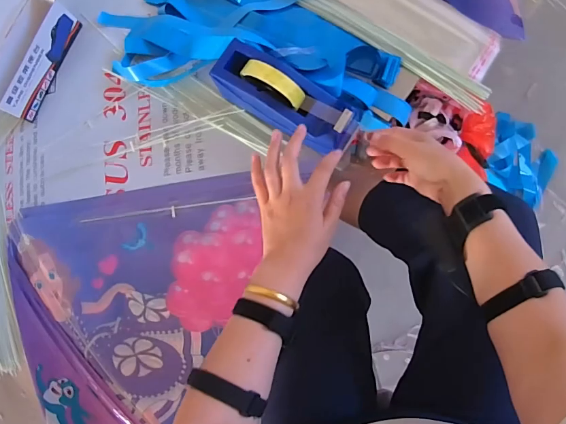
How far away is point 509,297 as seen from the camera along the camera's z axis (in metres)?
0.351

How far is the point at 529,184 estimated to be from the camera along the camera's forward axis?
98.1 cm

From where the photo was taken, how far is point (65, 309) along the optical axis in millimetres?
626

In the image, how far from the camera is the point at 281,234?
0.466 m

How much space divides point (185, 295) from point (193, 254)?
6.4cm

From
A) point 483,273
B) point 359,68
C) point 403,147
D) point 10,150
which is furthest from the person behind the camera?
point 10,150

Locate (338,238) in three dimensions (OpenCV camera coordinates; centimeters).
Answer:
(14.8, 7.3, 112.2)

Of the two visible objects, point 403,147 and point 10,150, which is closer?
point 403,147

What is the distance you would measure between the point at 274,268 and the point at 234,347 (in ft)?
0.327

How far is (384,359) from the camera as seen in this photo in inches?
39.52

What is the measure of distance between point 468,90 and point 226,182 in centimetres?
39.2

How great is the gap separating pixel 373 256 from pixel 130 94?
717 millimetres

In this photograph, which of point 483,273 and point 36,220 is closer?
point 483,273

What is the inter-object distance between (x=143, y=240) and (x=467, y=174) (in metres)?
0.473

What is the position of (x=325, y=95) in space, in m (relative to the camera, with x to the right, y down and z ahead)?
(0.055, -0.155, 0.543)

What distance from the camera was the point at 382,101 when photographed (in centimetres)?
59.0

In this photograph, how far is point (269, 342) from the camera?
419mm

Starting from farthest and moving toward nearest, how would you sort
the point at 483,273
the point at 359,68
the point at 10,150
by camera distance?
the point at 10,150 > the point at 359,68 > the point at 483,273

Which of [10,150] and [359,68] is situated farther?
[10,150]

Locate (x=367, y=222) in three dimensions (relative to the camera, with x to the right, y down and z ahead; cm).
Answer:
(12.8, 1.6, 62.8)

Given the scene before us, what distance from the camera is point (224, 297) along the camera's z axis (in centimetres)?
60.4

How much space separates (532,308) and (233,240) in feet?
1.351

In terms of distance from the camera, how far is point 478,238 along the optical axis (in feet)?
1.289
